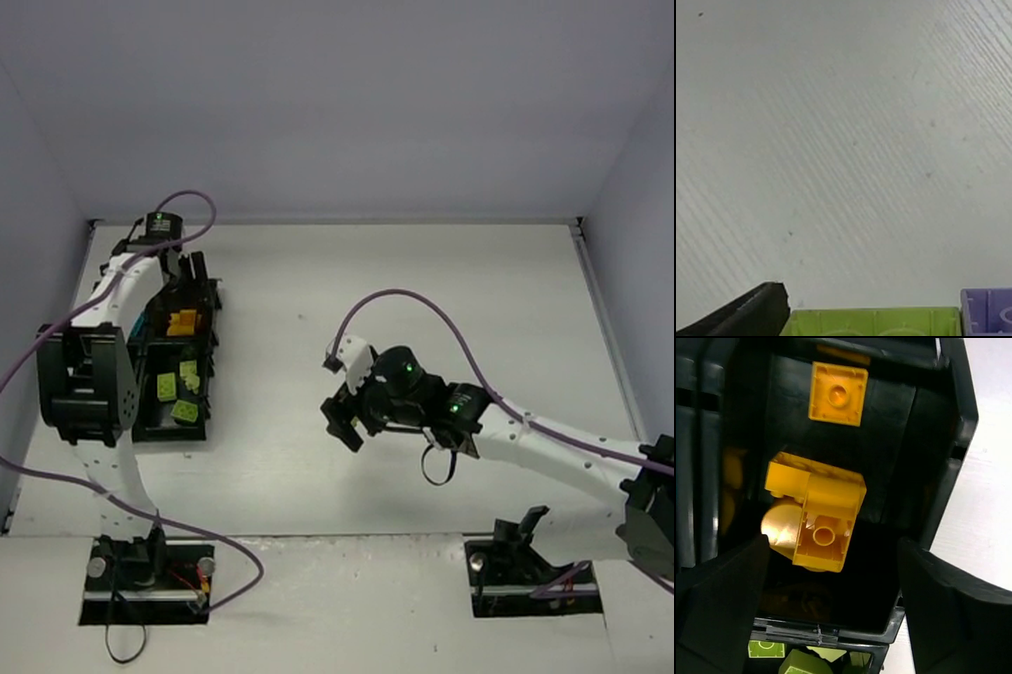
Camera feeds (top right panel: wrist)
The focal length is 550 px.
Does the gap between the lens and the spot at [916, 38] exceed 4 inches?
yep
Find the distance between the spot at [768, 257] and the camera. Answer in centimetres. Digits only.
27
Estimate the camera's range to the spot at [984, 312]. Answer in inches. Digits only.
5
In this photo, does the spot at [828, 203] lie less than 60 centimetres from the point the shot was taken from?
yep
